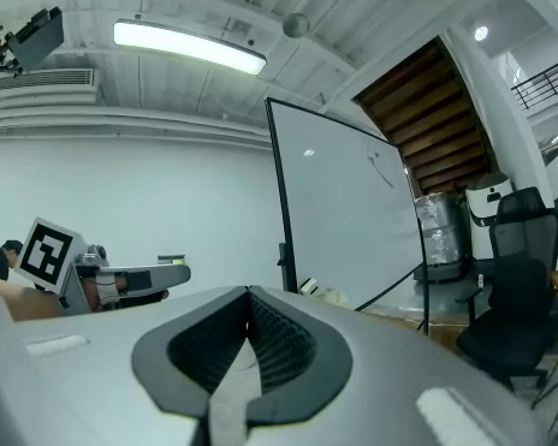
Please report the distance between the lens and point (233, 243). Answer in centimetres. Approximately 220.8 cm.
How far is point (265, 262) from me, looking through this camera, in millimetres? About 2404 mm from the camera.
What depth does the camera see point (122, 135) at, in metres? Maybe 1.487 m.
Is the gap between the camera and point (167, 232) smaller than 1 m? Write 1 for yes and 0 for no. 0
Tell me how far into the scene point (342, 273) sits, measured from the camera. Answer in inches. Roughly 26.1 in.
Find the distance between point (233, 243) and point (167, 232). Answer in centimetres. ~80.1 cm
